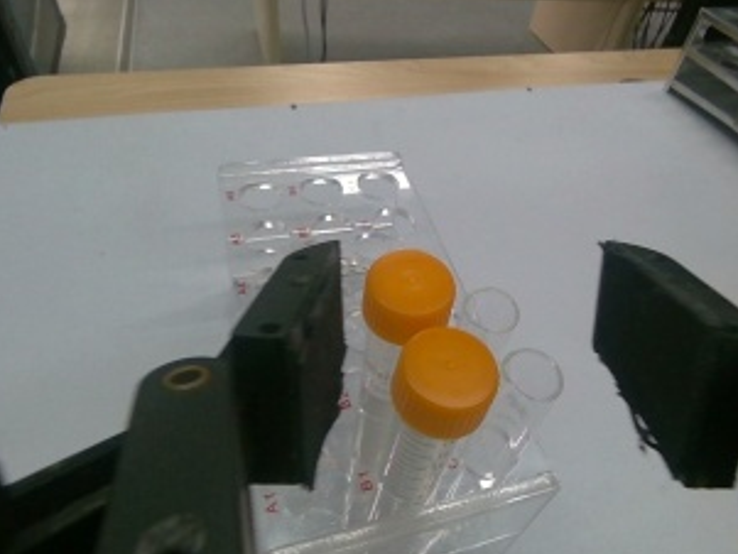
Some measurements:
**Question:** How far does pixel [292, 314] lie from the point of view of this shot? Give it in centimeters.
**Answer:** Maybe 7.9 cm.

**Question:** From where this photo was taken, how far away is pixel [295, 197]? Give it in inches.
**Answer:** Its depth is about 8.5 in.

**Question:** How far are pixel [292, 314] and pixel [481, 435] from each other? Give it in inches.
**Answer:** About 3.7 in apart.

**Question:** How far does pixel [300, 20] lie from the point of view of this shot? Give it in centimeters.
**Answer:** 157.6 cm, roughly.

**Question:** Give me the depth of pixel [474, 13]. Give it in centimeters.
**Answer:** The camera is 229.4 cm from pixel [474, 13].

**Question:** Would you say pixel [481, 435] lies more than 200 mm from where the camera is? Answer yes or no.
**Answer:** no

